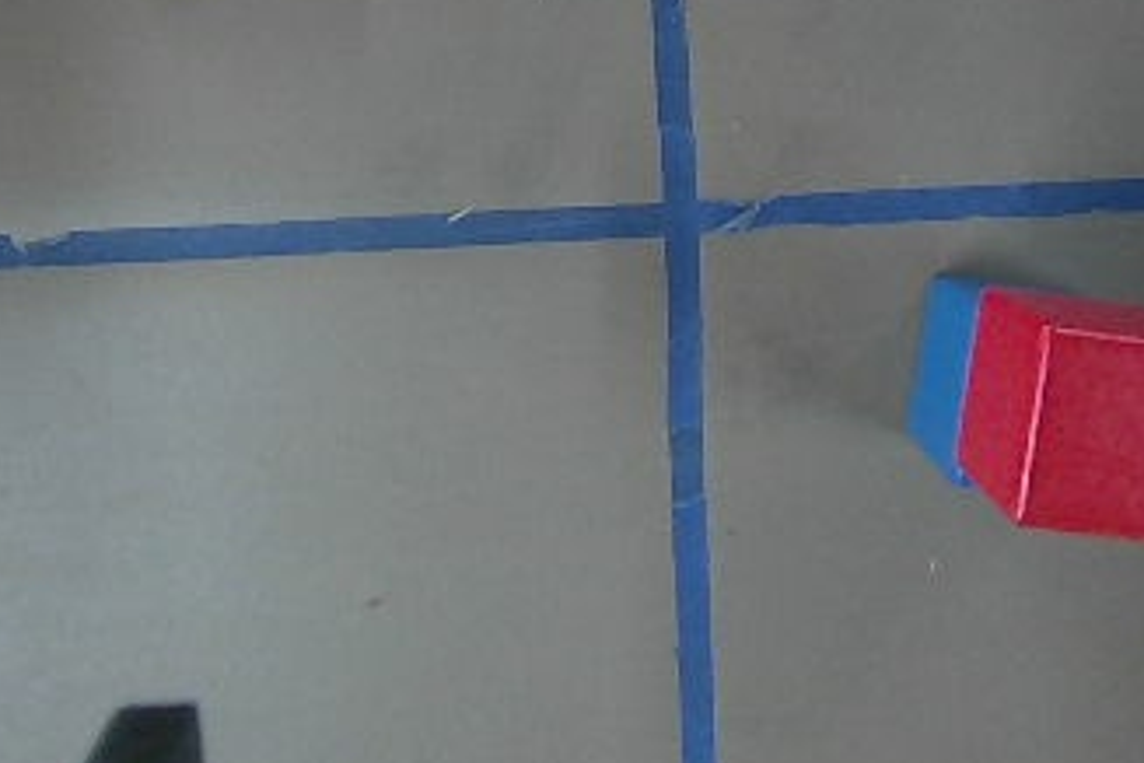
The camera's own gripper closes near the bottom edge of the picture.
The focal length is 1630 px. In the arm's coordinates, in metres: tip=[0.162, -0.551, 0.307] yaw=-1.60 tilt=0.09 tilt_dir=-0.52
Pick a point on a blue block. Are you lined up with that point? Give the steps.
Blue block: pixel (953, 302)
Spot straight below the gripper: (567, 314)
Error right in the image ≈ 0.106 m
Error up in the image ≈ 0.003 m
Image right, in the arm's axes = (cos(yaw), sin(yaw)) = (cos(-1.60), sin(-1.60)) = (-0.029, -1.000)
Image up, in the arm's axes = (-sin(yaw), cos(yaw)) = (1.000, -0.029)
Move = error right * image right + error up * image up = 0.106 * (-0.029, -1.000) + 0.003 * (1.000, -0.029) = (0.000, -0.106) m
Goal = tip + move = (0.162, -0.551) + (0.000, -0.106) = (0.162, -0.657) m
Length of the move = sqrt(0.000^2 + (-0.106)^2) = 0.106 m
Lined up (within 0.02 m)? 0.106 >= 0.02, so no
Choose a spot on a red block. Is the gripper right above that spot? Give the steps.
Red block: pixel (1100, 404)
Spot straight below the gripper: (567, 314)
Error right in the image ≈ 0.120 m
Error up in the image ≈ -0.011 m
Image right, in the arm's axes = (cos(yaw), sin(yaw)) = (cos(-1.60), sin(-1.60)) = (-0.029, -1.000)
Image up, in the arm's axes = (-sin(yaw), cos(yaw)) = (1.000, -0.029)
Move = error right * image right + error up * image up = 0.120 * (-0.029, -1.000) + (-0.011) * (1.000, -0.029) = (-0.014, -0.120) m
Goal = tip + move = (0.162, -0.551) + (-0.014, -0.120) = (0.148, -0.671) m
Length of the move = sqrt((-0.014)^2 + (-0.120)^2) = 0.121 m
Lined up (within 0.02 m)? 0.121 >= 0.02, so no
